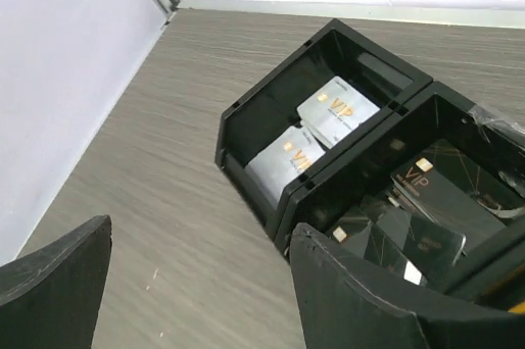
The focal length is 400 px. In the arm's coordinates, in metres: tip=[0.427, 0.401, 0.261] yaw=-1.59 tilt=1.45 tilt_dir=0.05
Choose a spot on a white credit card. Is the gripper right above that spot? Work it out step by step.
White credit card: at (337, 109)
Spot straight below the gripper: (344, 339)
Error right in the picture ~ 0.037 m
Error up in the picture ~ 0.205 m
Picture right, in the arm's axes = (cos(yaw), sin(yaw)) = (cos(-1.59), sin(-1.59)) = (-0.019, -1.000)
Picture up, in the arm's axes = (-sin(yaw), cos(yaw)) = (1.000, -0.019)
Move = error right * picture right + error up * picture up = 0.037 * (-0.019, -1.000) + 0.205 * (1.000, -0.019) = (0.204, -0.041) m
Goal = tip + move = (0.427, 0.401) + (0.204, -0.041) = (0.631, 0.360) m
Distance to move = sqrt(0.204**2 + (-0.041)**2) = 0.208 m
Lined up (within 0.02 m)? 0.208 >= 0.02, so no
